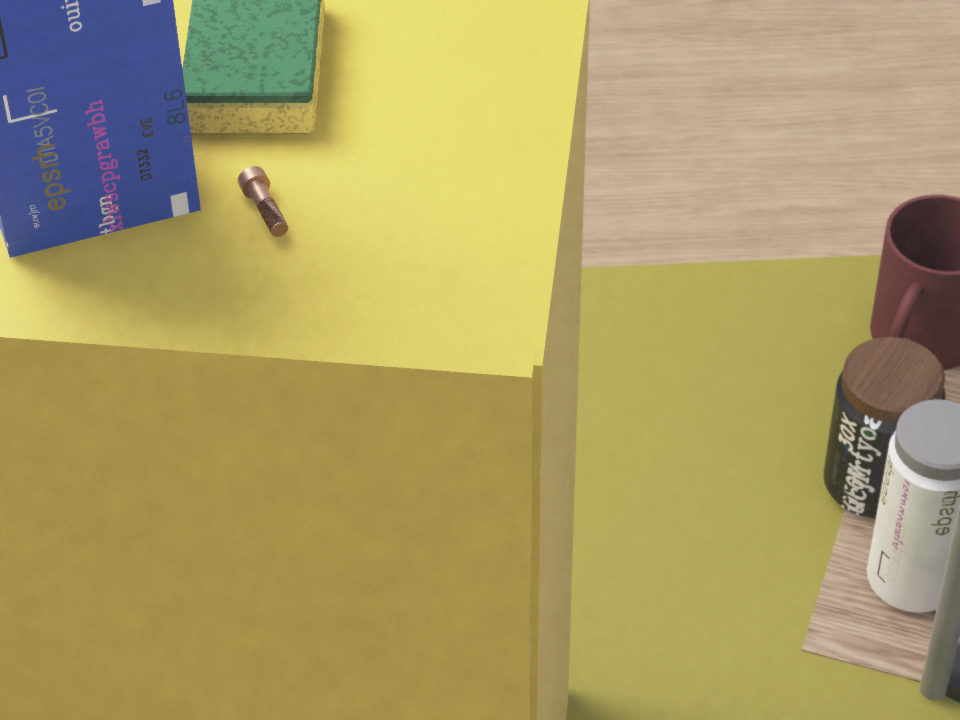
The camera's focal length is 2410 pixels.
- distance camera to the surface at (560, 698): 1.4m.
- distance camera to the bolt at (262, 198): 1.0m.
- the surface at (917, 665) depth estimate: 1.5m.
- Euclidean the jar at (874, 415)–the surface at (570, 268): 0.5m.
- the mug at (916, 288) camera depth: 1.7m.
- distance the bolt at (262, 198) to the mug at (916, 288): 0.8m.
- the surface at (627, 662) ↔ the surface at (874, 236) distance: 1.3m.
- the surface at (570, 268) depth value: 1.1m.
